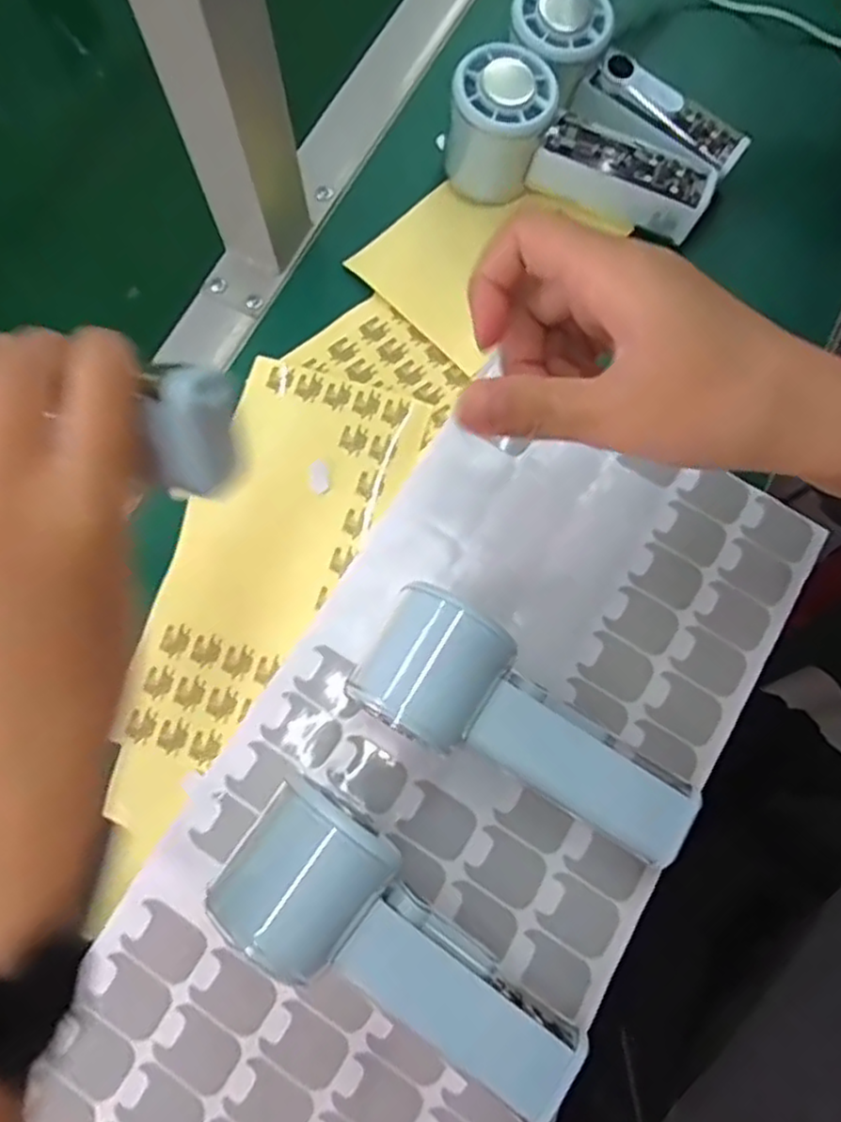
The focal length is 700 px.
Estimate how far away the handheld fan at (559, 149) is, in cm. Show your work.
Opposite edges: (450, 120), (716, 176)
Physical size ≈ 15.7 cm
Apparent size = √((716 − 450)² + (176 − 120)²) = 272 px
Depth = focal length × physical size ÷ apparent size = 700 × 15.7 ÷ 272 = 40.4 cm
